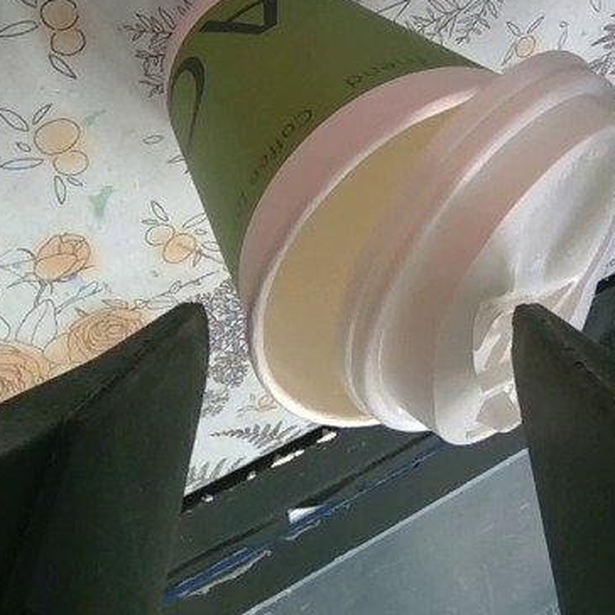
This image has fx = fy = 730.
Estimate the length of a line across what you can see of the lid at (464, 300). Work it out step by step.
Physical span ≈ 7.9 cm
Opposite edges: (392, 426), (594, 75)
Span in pixels = √((594 − 392)² + (426 − 75)²) = 405 px
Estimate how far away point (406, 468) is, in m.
0.417
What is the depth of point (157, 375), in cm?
11.1
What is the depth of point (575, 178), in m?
0.140
